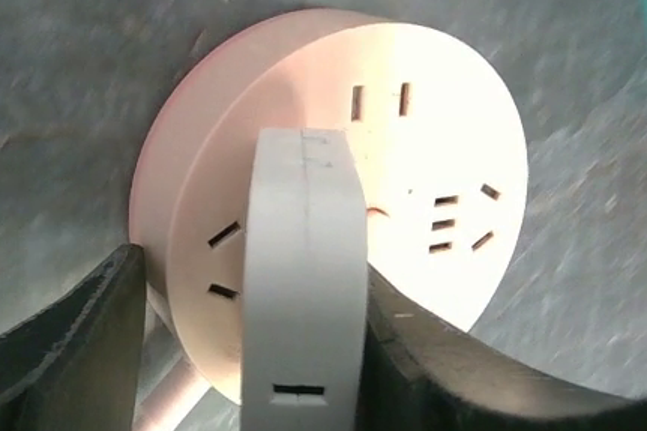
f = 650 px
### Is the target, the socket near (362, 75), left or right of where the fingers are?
right

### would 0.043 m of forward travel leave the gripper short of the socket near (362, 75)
no

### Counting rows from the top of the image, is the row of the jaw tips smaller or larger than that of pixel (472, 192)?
larger

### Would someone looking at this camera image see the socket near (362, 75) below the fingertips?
no

